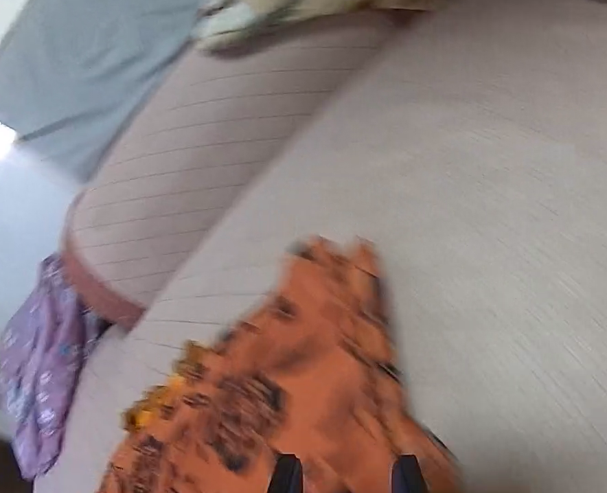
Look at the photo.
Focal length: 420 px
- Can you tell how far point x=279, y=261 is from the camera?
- 40.2 centimeters.
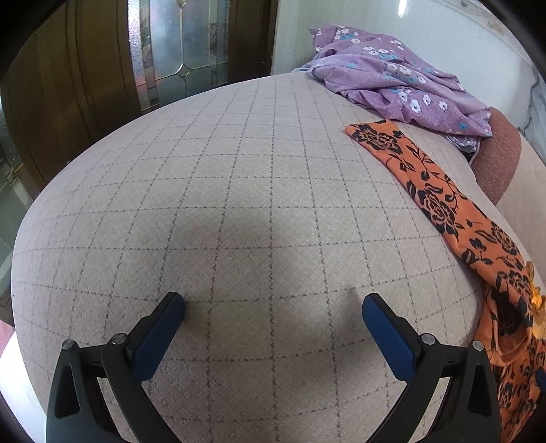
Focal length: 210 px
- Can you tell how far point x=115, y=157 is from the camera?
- 18.6 centimeters.
